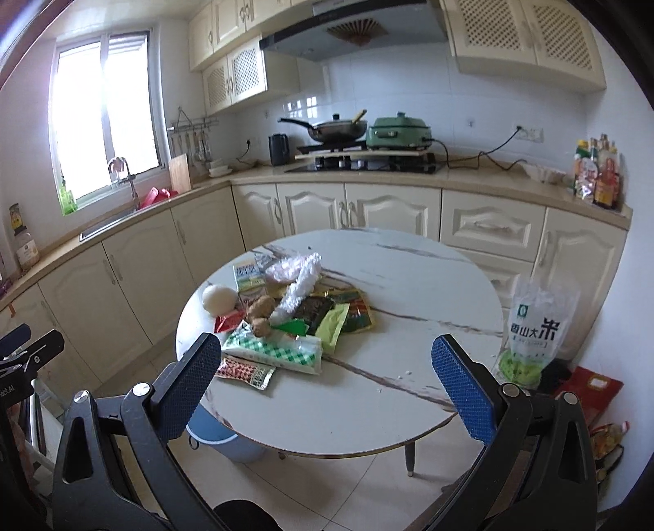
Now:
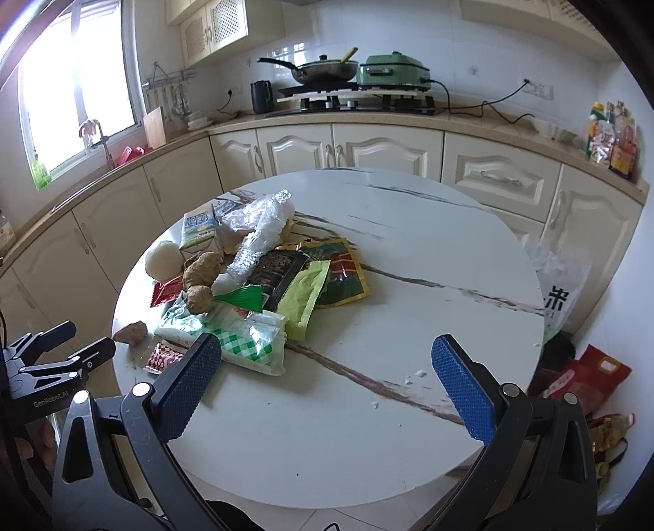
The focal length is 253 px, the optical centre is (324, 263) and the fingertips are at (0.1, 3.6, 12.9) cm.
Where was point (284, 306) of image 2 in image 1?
[320, 332]
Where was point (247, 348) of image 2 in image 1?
[297, 357]
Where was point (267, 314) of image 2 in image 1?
[309, 337]
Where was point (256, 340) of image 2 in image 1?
[303, 352]
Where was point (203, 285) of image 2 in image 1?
[264, 318]
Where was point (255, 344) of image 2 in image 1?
[303, 355]
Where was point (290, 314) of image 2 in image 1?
[324, 337]
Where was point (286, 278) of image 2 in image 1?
[320, 315]
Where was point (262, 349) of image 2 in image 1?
[308, 357]
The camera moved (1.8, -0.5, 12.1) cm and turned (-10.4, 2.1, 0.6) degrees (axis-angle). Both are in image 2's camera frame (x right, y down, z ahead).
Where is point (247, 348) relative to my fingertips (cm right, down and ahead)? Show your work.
Match in image 1: (297, 357)
Lens distortion: too large to triangulate
Depth ≈ 18.0 cm
Right of the camera ≈ -5.9 cm
Down from the camera ≈ 6.6 cm
From the fingertips = (right, down, depth) - fingertips = (-5.9, 6.6, 18.0) - (0.1, 3.6, 12.9) = (-6.0, 3.0, 5.1) cm
If I closed now, would that point be between the fingertips? no
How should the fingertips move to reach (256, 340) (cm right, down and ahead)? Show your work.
Match in image 1: (303, 352)
Lens distortion: too large to triangulate
Depth ≈ 18.5 cm
Right of the camera ≈ -5.3 cm
Down from the camera ≈ 6.0 cm
From the fingertips = (right, down, depth) - fingertips = (-5.3, 6.0, 18.5) - (0.1, 3.6, 12.9) = (-5.4, 2.4, 5.6) cm
If I closed now, would that point be between the fingertips? no
